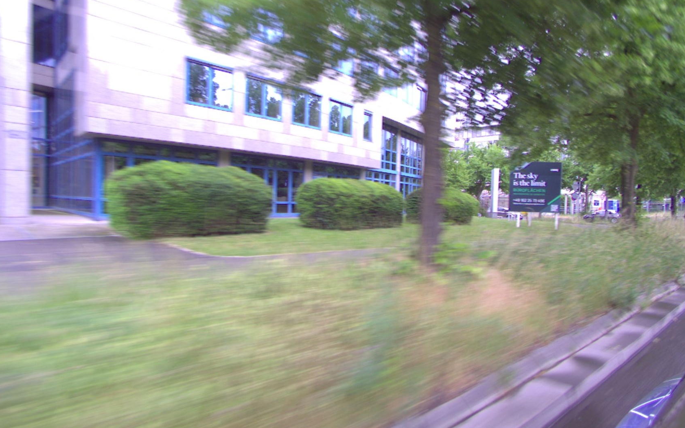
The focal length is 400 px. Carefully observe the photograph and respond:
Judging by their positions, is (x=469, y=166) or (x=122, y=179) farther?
(x=469, y=166)

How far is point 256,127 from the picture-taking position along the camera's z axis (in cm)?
1910

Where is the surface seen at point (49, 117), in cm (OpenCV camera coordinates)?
(-1706, -539, 2253)

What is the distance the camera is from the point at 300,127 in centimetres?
2128

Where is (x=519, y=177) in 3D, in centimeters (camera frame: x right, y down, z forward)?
(1072, -212, 2528)

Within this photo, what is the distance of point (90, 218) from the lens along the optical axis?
15.6 metres

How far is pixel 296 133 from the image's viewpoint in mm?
21041

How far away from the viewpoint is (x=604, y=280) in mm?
6162

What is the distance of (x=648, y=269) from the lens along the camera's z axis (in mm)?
6677

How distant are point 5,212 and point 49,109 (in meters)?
13.4

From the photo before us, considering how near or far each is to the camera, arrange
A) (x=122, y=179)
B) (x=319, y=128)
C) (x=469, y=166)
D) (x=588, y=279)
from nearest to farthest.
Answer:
(x=588, y=279)
(x=122, y=179)
(x=319, y=128)
(x=469, y=166)

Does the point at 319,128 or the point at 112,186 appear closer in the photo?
the point at 112,186

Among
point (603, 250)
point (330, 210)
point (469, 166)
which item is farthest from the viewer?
point (469, 166)

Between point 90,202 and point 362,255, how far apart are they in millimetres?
14468

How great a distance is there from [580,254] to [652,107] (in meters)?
5.26

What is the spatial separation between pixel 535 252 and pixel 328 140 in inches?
674

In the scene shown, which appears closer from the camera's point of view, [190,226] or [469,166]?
[190,226]

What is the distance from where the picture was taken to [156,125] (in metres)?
15.7

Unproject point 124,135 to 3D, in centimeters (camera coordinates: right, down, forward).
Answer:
(-843, -291, 1514)

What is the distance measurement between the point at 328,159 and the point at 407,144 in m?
13.1

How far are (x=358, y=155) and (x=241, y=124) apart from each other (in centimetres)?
888

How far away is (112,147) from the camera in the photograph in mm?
16155

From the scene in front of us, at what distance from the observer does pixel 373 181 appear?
1800cm
